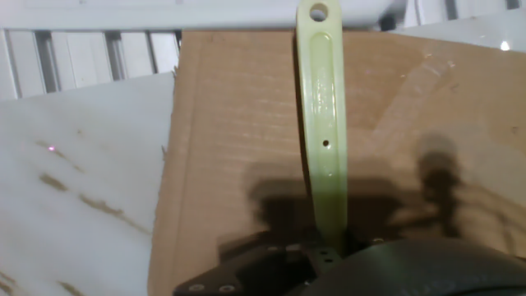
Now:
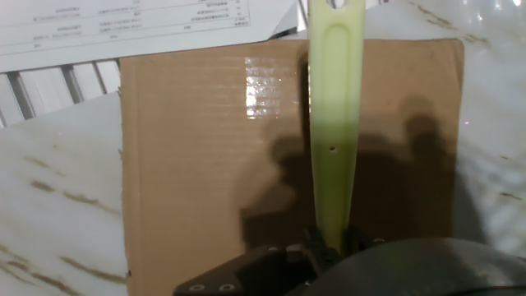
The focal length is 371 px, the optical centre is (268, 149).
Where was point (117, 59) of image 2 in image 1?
[178, 32]
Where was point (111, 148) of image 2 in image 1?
[152, 144]
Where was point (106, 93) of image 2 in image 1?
[157, 72]
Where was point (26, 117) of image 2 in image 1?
[49, 90]
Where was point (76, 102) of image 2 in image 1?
[116, 79]
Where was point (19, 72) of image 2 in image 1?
[51, 33]
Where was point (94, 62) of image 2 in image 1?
[148, 33]
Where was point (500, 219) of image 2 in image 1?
out of view
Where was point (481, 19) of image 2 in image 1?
out of view
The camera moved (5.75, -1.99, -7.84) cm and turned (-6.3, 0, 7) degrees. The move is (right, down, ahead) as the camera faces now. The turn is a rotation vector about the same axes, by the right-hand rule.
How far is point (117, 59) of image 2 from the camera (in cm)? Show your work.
Same point in image 1: (178, 32)
Lens distortion: small
Without the rotation = (178, 32) rotated by (6.3, 0, -7) degrees = (158, -2)
Disparity in y = -2 − 59 = -61 px
Pixels from centre = -2 − 149 = -151 px
Depth = (focal length × move down − pixels from centre × move ahead) ÷ disparity = (371 × (-1.99) − (-151) × (-7.84)) ÷ (-61) = (-738.29 − 1183.84) ÷ (-61) = -1922.13 ÷ (-61) = 31.5 cm
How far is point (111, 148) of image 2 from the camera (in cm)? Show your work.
Same point in image 1: (152, 144)
Lens distortion: small
Without the rotation = (152, 144) rotated by (6.3, 0, -7) degrees = (149, 117)
Disparity in x = 149 − 111 = 38 px
Pixels from centre = 149 − 268 = -119 px
Depth = (focal length × move right − pixels from centre × move ahead) ÷ disparity = (371 × 5.75 − (-119) × (-7.84)) ÷ 38 = (2133.25 − 932.96) ÷ 38 = 1200.29 ÷ 38 = 31.6 cm
